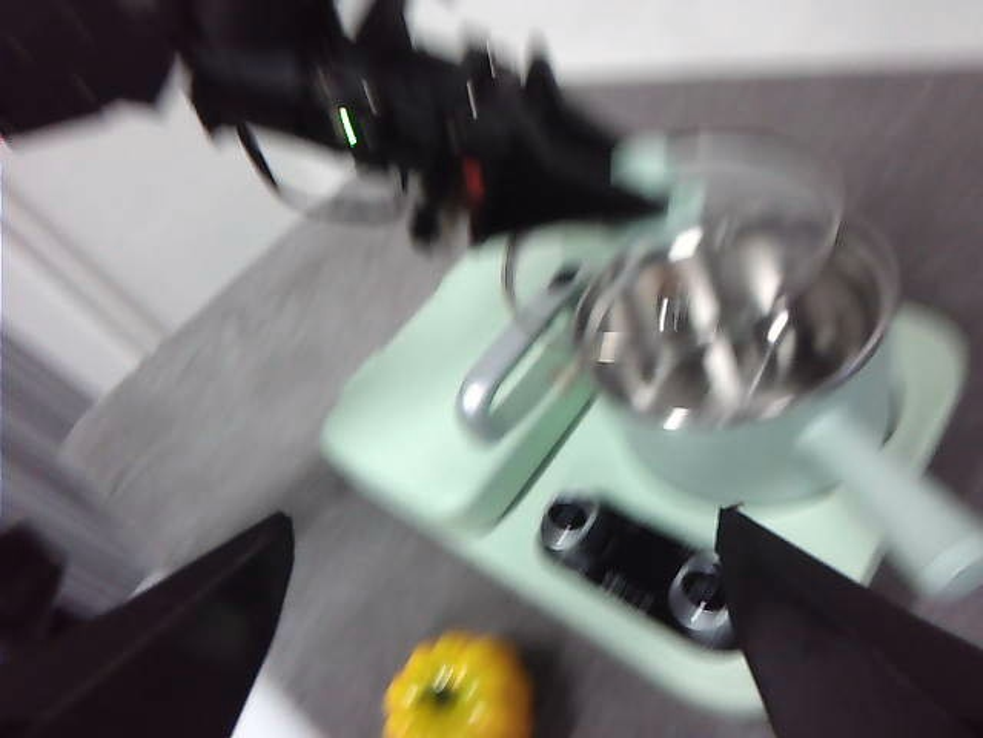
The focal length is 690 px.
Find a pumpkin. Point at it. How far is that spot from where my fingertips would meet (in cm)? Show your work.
Where the fingertips would meet: pixel (509, 533), depth: about 12.3 cm
Pumpkin: pixel (456, 689), depth: about 37.6 cm
Ahead = object depth - fingertip depth = 37.6 - 12.3 = 25.3 cm
Right of the fingertips: about -2.6 cm
Down from the fingertips: about 14.5 cm
Straight-line distance = sqrt(ahead^2 + right^2 + down^2) = sqrt(25.3^2 + (-2.6)^2 + 14.5^2) = 29.3 cm
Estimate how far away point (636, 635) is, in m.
0.343
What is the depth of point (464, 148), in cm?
29.8
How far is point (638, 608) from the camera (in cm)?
35.0
